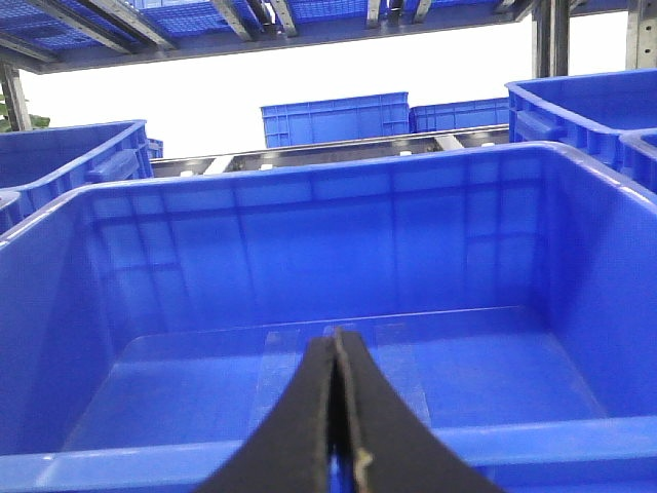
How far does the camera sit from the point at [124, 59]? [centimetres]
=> 200.1 centimetres.
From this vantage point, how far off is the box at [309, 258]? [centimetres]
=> Close to 47.1 centimetres.
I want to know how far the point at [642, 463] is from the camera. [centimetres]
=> Its depth is about 14.8 centimetres.
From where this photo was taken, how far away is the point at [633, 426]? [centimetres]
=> Roughly 15.3 centimetres from the viewpoint.
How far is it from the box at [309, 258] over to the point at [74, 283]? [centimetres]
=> They're about 20.0 centimetres apart.
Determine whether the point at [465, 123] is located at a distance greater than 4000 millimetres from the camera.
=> no
